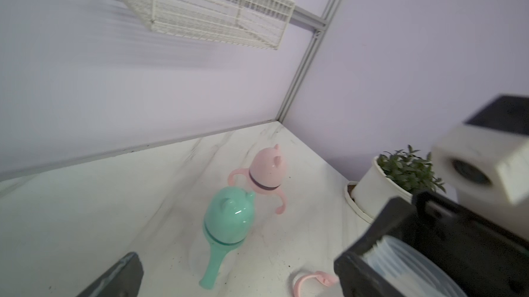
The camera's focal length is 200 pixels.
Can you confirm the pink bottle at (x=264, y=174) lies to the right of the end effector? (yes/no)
Yes
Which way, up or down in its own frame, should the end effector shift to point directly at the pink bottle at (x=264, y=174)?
Down
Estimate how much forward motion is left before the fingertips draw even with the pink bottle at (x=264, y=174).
247mm
